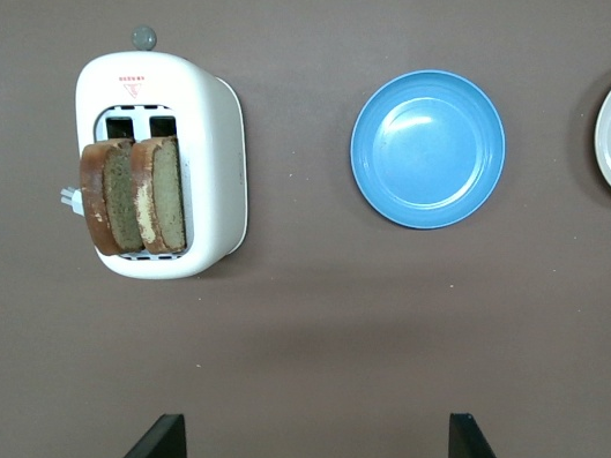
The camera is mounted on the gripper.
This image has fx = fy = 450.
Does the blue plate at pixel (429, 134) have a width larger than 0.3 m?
No

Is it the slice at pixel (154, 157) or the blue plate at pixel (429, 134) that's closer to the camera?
The slice is nearer the lens.

